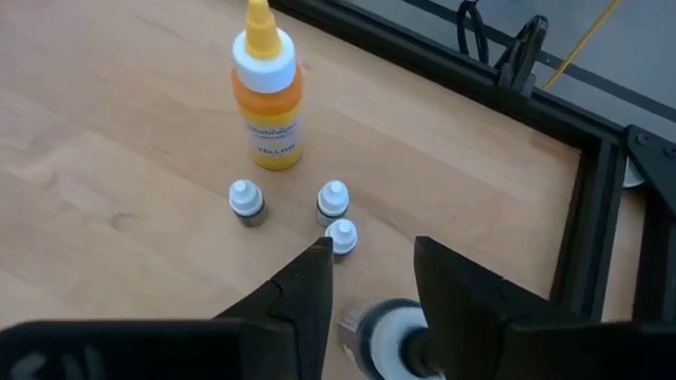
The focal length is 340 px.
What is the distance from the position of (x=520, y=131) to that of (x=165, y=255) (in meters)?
0.266

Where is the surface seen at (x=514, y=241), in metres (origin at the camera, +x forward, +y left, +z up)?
(0.231, -0.119, -0.033)

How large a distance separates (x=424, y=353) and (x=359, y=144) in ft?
0.532

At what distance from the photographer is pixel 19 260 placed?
19.7 centimetres

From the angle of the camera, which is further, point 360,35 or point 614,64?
point 614,64

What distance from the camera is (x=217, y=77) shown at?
252mm

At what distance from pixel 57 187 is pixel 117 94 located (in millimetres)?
74

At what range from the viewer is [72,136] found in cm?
22.6

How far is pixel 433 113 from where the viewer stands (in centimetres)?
26.0

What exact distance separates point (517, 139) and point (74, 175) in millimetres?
310

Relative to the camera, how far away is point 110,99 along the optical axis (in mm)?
238

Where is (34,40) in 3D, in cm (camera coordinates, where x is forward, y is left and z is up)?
(24.8, 22.5, 11.1)

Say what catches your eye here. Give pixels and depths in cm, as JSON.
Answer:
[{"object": "orange bottle", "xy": [267, 98], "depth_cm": 16.0}, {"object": "white-capped bottle", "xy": [387, 337], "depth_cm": 11.4}]

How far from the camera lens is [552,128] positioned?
0.837ft

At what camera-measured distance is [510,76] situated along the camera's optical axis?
247 mm

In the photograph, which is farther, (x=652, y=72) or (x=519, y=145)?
(x=652, y=72)

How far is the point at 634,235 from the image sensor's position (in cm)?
24.0

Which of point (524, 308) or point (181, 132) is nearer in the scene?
point (524, 308)
